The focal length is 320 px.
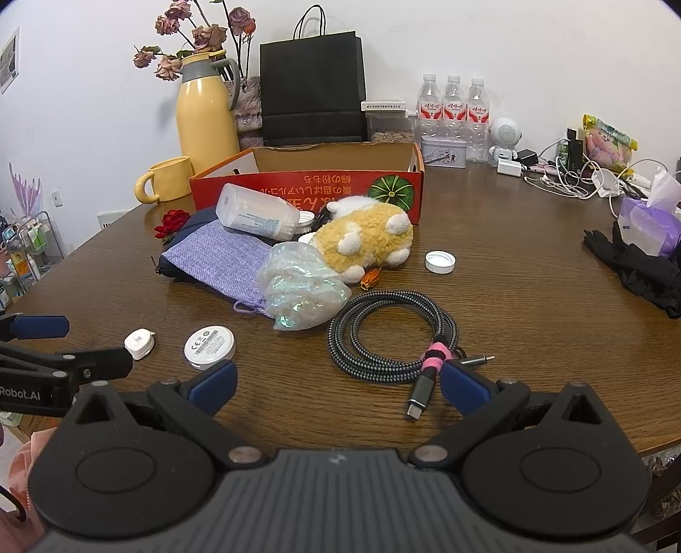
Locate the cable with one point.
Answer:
[392, 335]

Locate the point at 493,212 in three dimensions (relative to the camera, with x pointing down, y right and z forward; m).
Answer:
(-0.110, 0.234, 0.436)

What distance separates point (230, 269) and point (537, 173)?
74.7cm

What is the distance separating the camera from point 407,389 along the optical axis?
19.4cm

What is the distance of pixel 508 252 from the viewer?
1.090ft

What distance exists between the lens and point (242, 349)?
0.23m

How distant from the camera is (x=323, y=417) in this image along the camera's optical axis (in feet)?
0.59

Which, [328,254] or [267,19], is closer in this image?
[328,254]

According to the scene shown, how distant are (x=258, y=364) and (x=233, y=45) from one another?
2.940ft

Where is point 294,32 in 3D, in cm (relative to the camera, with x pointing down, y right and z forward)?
(-68.2, -12.1, 65.5)

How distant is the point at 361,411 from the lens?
183 millimetres

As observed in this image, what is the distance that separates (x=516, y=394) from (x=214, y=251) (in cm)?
29.1

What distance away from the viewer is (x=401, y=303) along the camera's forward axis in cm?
25.8

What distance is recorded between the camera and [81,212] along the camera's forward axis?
1.16m

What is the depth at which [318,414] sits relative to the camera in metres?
0.18

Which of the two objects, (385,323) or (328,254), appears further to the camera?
(328,254)

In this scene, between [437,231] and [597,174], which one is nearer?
[437,231]

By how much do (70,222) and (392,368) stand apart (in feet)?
6.03
